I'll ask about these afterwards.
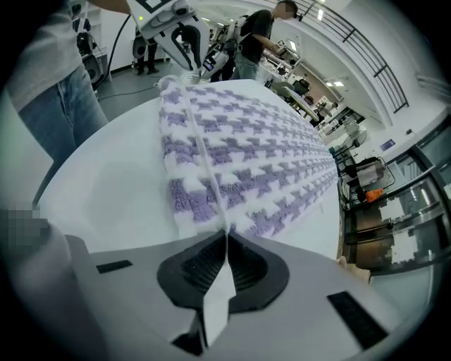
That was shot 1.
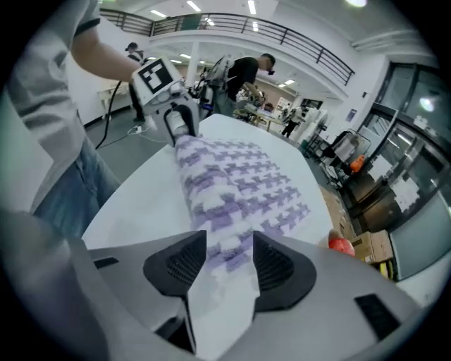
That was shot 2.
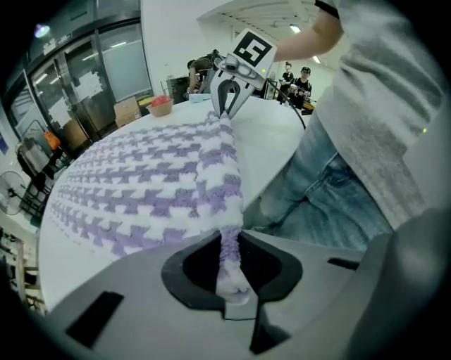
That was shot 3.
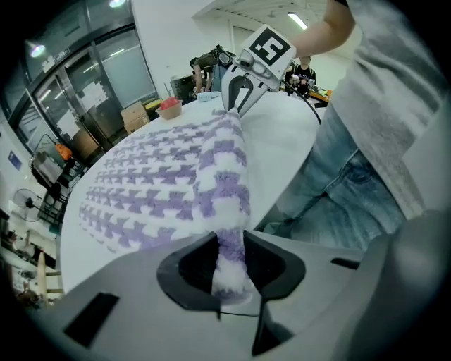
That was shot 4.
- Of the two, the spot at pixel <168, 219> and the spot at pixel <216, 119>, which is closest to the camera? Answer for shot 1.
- The spot at pixel <168, 219>
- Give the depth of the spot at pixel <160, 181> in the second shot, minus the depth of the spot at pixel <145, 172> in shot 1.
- 0.092 m
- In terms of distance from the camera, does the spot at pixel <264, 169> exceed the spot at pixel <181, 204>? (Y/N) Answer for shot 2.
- Y
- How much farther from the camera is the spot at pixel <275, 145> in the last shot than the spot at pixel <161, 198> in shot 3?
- 0.075 m
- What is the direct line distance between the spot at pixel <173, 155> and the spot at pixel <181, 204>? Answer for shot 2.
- About 0.144 m
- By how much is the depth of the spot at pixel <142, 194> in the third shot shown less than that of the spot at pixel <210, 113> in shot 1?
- 0.029 m
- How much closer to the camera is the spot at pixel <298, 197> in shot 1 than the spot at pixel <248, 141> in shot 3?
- 0.073 m
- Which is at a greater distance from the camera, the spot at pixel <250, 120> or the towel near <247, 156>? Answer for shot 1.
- The spot at pixel <250, 120>
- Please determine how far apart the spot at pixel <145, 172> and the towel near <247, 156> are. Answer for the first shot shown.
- About 0.143 m
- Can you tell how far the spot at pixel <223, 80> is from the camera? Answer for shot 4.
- About 0.192 m
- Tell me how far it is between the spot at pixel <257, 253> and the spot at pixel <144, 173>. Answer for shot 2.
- About 0.265 m
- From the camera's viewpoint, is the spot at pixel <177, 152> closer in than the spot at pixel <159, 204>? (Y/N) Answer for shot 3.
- N
